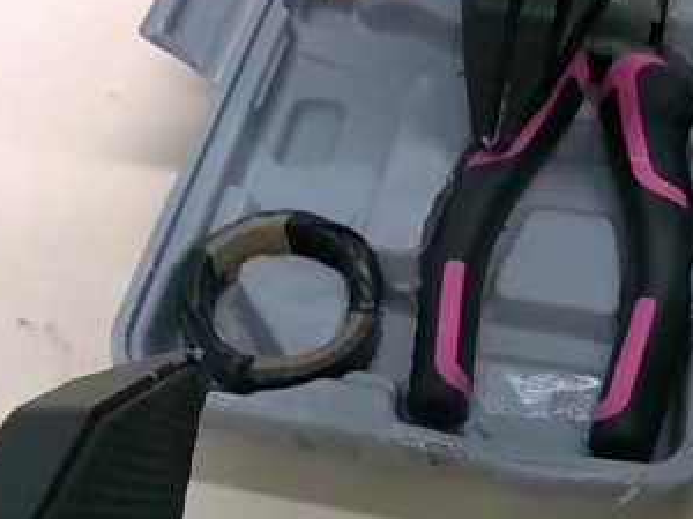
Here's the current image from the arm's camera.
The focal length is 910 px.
What's the depth of the pliers seen at column 451, row 289 in this frame in mm? Digits only.
=> 179
Which of these two is further from the camera: point column 91, row 298, point column 63, row 501?
=> point column 91, row 298
What's the camera's distance to point column 590, row 63 in mm? Digits only.
=> 219
What depth would a depth sensor at the camera report for point column 93, row 155 in mm? Digits only.
=> 246
At what distance from the camera does point column 430, row 374 appear in mm? Digits only.
=> 170
So how far is point column 645, row 204 from point column 91, row 298 in mm? Digits only.
=> 129
Estimate the camera's range to point column 645, row 204. Use mm. Digits only.
=> 188
